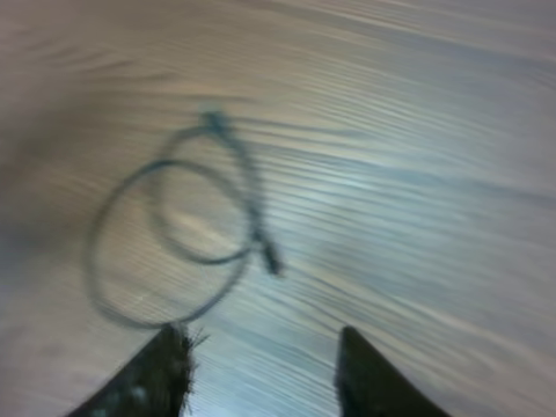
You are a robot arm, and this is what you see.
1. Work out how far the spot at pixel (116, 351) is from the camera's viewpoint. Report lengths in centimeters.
34.2
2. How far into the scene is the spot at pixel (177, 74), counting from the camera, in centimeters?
35.2
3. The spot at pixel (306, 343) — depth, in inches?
12.4
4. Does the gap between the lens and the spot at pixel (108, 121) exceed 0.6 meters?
No
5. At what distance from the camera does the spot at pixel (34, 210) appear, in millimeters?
365
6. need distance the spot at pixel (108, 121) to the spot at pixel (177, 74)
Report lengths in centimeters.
8.2
